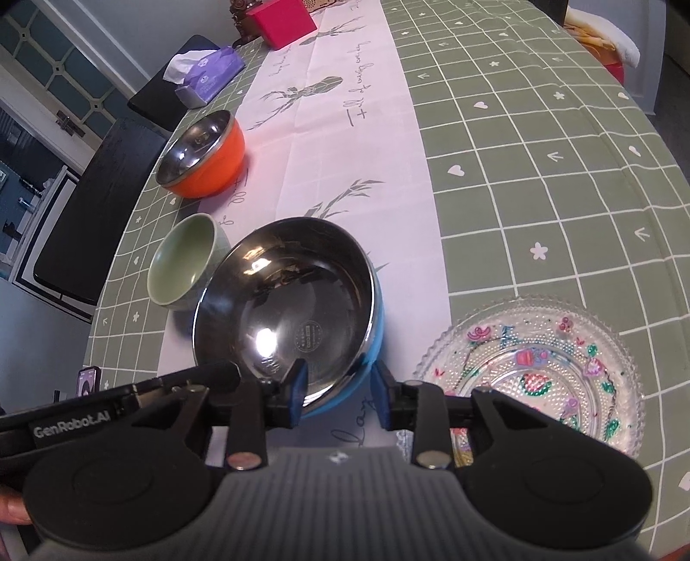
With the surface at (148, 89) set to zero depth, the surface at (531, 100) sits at -0.34 m.
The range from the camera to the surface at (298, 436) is 0.22 m.
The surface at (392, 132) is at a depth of 0.31 m.
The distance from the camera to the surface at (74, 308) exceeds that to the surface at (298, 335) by 1.22 m.
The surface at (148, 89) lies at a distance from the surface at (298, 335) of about 0.82 m.
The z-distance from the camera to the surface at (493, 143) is 0.26 m.
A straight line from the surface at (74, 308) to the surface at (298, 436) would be 1.92 m long.
